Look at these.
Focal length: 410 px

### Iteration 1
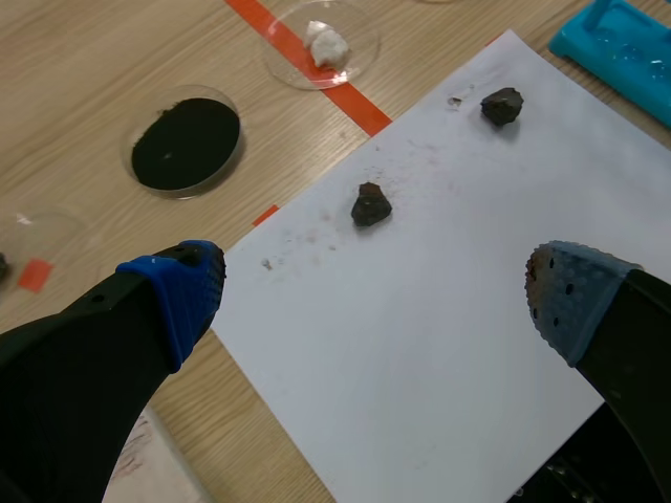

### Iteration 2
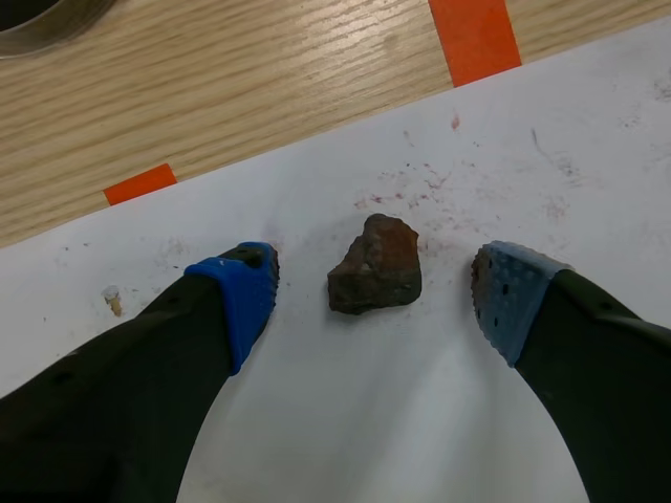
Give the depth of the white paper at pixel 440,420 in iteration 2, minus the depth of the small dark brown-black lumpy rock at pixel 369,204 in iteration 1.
-127 mm.
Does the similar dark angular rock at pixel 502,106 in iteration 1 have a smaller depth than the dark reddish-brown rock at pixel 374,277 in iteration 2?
No.

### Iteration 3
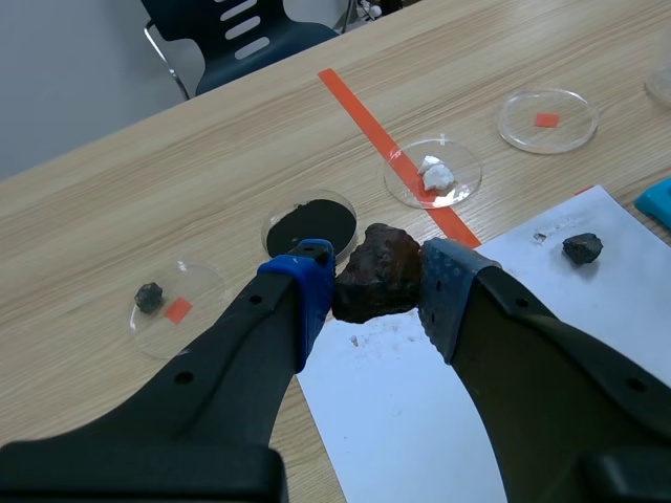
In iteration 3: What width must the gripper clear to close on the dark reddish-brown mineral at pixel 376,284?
28 mm.
